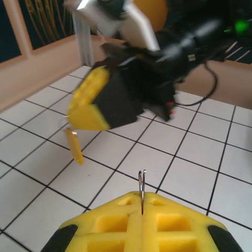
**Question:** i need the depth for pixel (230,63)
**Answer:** around 63.7 cm

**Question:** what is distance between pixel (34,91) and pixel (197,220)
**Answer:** around 75.7 cm

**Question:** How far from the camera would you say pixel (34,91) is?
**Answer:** around 72.7 cm

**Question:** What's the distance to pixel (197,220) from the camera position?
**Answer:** around 6.5 cm

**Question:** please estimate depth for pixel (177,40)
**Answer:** around 20.5 cm

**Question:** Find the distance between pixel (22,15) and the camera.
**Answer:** around 63.1 cm

